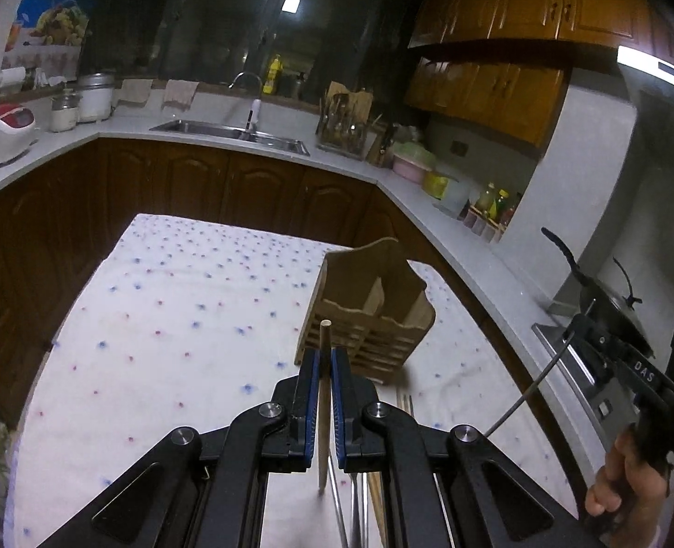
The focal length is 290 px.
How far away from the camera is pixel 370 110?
1.68 meters

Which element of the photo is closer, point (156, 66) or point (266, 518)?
point (266, 518)

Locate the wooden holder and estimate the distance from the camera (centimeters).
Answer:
(373, 321), 32.6 centimeters

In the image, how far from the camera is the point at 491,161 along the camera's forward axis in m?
1.32

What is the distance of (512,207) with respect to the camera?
114.2cm

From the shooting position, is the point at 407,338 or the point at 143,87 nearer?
the point at 407,338

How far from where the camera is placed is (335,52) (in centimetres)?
149.5

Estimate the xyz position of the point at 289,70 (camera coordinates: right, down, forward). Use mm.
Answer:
(-279, -1283, 1451)

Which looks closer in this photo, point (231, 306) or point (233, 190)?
point (231, 306)

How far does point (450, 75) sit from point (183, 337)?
172.9 centimetres

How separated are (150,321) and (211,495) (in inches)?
14.42

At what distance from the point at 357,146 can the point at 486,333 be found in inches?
52.93

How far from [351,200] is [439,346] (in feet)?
3.40

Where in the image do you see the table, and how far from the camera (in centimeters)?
(173, 312), 35.8 centimeters

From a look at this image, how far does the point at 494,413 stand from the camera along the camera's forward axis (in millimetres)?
395

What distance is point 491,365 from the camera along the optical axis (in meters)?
0.50

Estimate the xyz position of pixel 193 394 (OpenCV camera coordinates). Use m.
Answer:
(-0.162, 0.136, 0.276)

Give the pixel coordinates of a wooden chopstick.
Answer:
(322,395)

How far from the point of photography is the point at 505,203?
1.16 metres

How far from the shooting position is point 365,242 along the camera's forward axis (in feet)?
4.59
